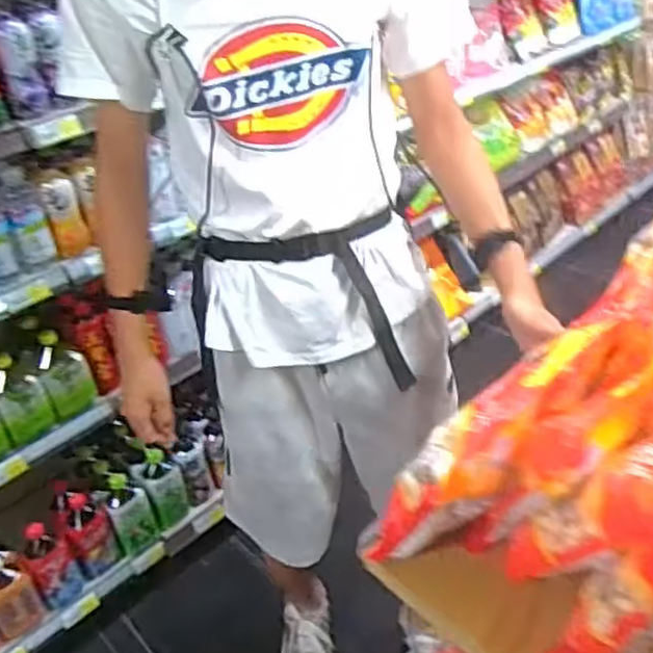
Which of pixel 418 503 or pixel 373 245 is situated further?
pixel 373 245

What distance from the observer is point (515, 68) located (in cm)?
236.7

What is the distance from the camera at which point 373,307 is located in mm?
1057

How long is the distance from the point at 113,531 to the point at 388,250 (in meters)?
1.13

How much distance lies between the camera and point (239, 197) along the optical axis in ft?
3.20

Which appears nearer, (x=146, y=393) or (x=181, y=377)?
(x=146, y=393)

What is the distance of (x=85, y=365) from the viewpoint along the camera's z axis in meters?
1.64

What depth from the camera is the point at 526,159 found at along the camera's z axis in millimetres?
2608

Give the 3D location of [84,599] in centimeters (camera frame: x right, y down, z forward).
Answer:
(-56.1, 62.8, 179.2)

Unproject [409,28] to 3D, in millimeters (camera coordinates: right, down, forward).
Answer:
(115, -413, 941)

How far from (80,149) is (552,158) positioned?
193.0 centimetres

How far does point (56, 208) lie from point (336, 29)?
806 mm

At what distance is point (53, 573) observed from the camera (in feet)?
5.66

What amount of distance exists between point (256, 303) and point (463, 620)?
1.907ft

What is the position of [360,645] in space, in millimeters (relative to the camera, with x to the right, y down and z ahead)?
(83, 714, 1709)

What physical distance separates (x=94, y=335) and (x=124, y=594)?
68.6 centimetres

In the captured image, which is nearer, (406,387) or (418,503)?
(418,503)

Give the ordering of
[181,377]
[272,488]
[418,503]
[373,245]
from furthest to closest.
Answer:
1. [181,377]
2. [272,488]
3. [373,245]
4. [418,503]

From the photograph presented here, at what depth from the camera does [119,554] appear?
183.3 centimetres

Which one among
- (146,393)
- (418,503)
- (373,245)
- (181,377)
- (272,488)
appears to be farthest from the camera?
(181,377)

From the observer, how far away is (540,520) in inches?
22.35

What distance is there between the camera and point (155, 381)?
3.825 ft

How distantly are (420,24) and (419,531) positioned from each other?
2.227ft
